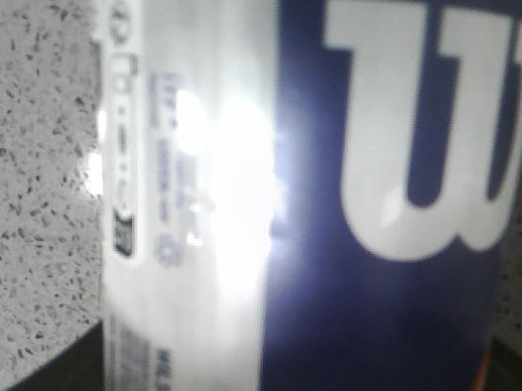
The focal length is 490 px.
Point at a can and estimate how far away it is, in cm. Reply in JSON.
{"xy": [312, 133], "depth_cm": 6.1}
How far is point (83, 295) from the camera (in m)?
0.15
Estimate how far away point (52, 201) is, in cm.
14.8
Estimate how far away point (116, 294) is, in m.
0.08
